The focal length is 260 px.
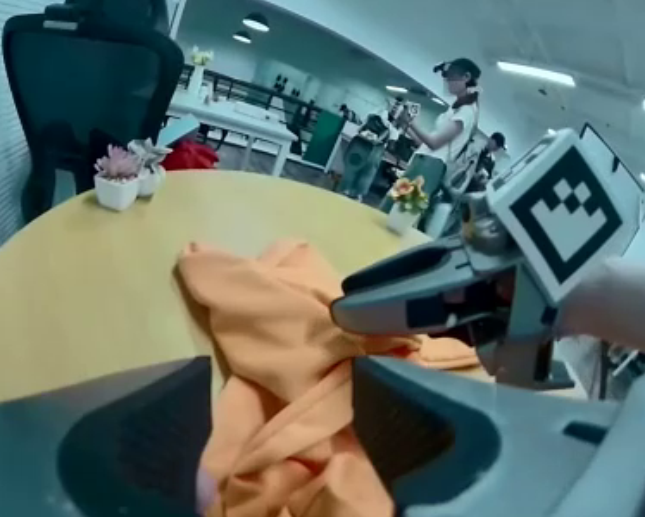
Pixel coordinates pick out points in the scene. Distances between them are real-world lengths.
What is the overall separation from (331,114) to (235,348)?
13.578 feet

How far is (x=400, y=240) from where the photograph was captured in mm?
665

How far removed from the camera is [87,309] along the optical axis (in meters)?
0.175

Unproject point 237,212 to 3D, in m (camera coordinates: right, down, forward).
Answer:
(-0.150, -0.080, 0.437)

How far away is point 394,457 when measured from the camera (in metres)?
0.070

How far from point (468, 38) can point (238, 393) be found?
540.4 cm

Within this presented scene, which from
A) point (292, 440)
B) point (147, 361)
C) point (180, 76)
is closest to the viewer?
point (292, 440)

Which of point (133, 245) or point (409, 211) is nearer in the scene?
point (133, 245)

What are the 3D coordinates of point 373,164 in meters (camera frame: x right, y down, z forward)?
(0.657, -1.164, 3.128)

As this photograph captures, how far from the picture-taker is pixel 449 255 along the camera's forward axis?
0.597ft

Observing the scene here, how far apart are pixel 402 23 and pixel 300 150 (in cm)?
255.6

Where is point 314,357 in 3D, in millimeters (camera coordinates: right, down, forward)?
(-4, 70, 178)

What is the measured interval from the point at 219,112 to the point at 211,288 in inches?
55.63

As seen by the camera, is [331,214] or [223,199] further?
[331,214]

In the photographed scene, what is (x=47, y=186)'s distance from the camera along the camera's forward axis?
0.446 m

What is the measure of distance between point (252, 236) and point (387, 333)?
28.0 cm

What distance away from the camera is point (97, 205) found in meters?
0.280

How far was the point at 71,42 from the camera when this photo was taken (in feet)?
0.878

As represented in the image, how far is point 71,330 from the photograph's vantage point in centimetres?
15.4

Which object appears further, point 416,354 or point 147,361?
point 416,354

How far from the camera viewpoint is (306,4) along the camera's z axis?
2.475 metres

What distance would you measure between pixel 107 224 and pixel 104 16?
0.474 meters

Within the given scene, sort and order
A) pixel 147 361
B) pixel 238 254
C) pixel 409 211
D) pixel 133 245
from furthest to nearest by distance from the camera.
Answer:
pixel 409 211
pixel 238 254
pixel 133 245
pixel 147 361
